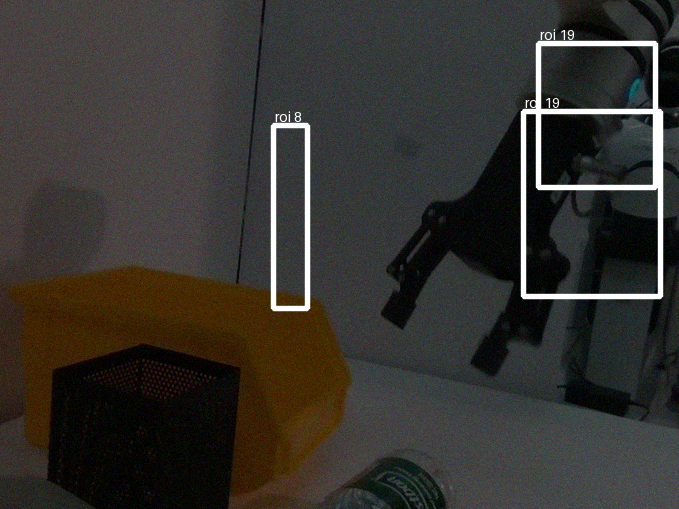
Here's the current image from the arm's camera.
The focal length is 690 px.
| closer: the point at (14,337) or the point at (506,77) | the point at (14,337) |
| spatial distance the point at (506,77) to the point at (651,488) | 43.9 centimetres |
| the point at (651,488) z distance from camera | 56.6 centimetres |
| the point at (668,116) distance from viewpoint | 208.7 centimetres |
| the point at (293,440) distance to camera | 44.6 centimetres |
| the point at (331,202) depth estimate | 83.8 centimetres |
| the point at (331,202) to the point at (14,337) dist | 39.6 centimetres |
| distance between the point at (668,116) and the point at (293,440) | 199.8 centimetres |
